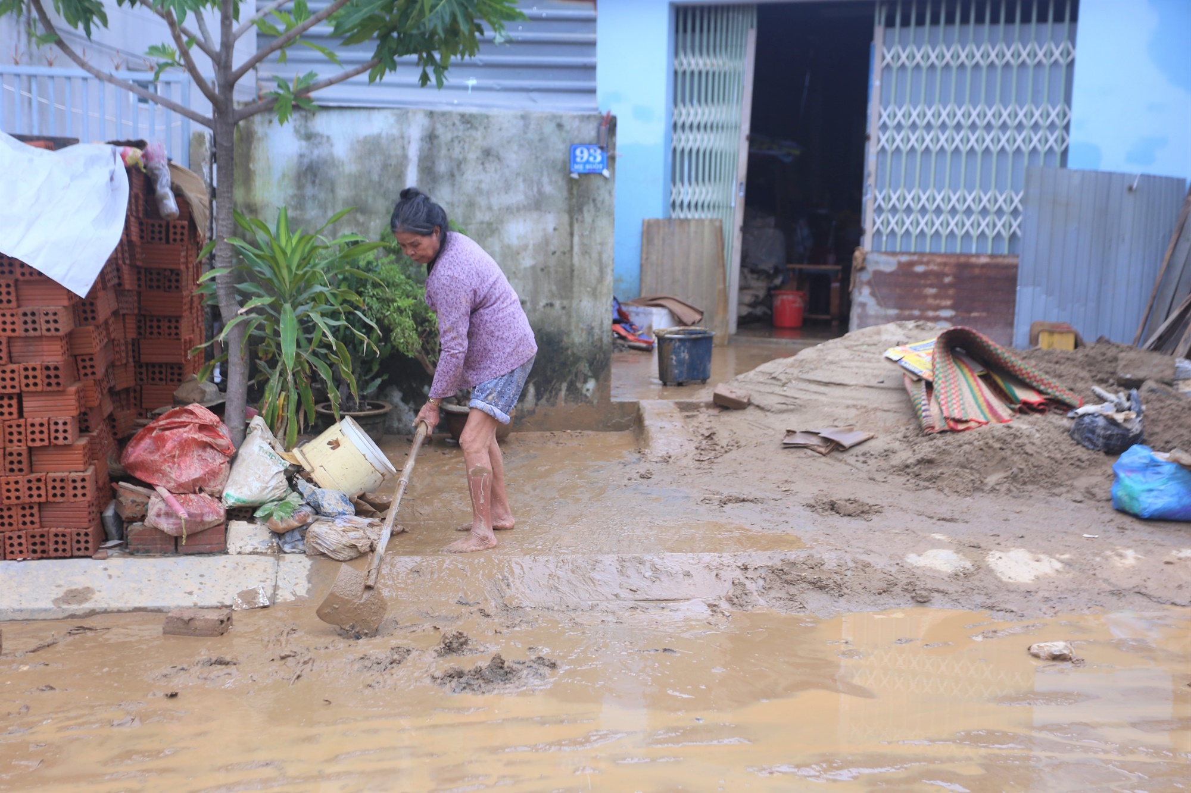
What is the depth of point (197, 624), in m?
3.633
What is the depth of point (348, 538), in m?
4.223
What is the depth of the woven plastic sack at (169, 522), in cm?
411.3
